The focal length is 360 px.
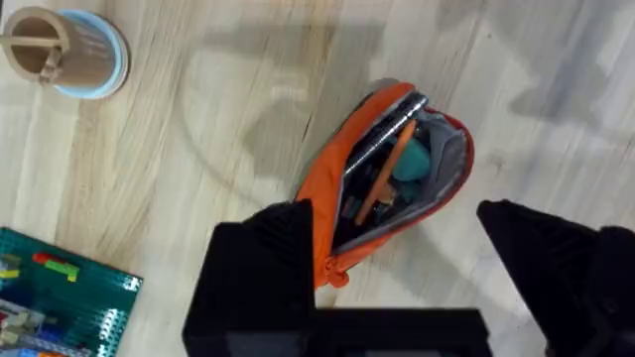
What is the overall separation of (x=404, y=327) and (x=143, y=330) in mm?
420

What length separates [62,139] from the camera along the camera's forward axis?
375 millimetres

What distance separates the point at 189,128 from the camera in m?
0.375

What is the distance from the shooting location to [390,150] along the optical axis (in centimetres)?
34.3

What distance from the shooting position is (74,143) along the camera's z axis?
37.6cm

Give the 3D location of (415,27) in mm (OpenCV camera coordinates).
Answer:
(100, -154, 359)

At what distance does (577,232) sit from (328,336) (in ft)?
0.484

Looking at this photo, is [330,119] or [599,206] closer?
[330,119]

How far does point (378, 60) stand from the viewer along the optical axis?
36.5 centimetres

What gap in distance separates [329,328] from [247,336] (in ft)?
0.072

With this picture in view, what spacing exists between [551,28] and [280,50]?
10.71 inches

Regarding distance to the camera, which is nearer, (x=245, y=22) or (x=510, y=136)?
(x=245, y=22)

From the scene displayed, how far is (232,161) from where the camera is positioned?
0.383 meters

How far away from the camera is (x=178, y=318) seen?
0.419 m

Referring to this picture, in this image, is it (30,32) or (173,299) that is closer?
(30,32)

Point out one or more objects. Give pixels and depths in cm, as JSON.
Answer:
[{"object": "silvery grey pen", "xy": [382, 134], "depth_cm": 33.0}, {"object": "small wooden spool", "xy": [64, 55], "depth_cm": 28.6}, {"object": "orange pen", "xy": [382, 178], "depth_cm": 34.3}]

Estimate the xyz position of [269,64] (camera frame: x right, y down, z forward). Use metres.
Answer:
(-0.046, -0.118, 0.364)

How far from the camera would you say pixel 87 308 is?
0.409 metres
